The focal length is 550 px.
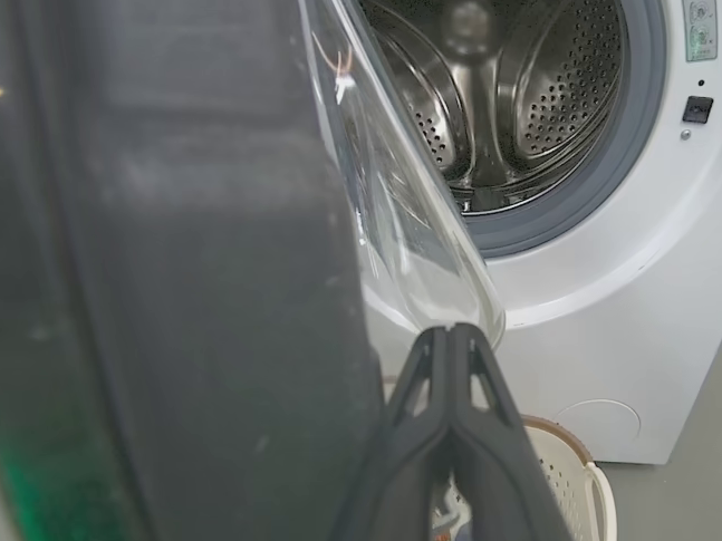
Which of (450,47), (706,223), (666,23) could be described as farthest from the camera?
(450,47)

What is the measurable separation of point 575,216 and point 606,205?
0.029m

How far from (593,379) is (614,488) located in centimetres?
16.1

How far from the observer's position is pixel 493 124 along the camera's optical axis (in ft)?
2.483

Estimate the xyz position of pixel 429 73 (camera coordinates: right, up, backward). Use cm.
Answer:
(9.2, 26.8, -73.3)

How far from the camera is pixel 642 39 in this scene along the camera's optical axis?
1.220 feet

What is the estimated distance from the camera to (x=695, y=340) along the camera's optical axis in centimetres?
50.5

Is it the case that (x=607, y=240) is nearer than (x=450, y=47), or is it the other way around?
(x=607, y=240)

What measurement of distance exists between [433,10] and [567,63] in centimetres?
18.9

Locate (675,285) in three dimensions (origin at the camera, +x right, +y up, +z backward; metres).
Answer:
(0.292, -0.015, -0.472)

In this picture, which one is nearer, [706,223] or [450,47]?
[706,223]

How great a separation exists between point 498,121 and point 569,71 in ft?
0.388

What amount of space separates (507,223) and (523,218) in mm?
17

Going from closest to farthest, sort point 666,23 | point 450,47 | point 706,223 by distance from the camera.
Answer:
point 666,23 → point 706,223 → point 450,47

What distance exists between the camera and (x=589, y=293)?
503 mm

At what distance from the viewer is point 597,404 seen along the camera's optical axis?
57.8cm

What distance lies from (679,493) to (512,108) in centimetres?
53.5

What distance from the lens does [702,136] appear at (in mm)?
404

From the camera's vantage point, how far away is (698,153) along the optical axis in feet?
1.352

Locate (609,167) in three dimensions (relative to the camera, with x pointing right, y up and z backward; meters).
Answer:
(0.211, 0.087, -0.437)

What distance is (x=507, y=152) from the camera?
0.780 metres

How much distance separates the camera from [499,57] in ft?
2.290
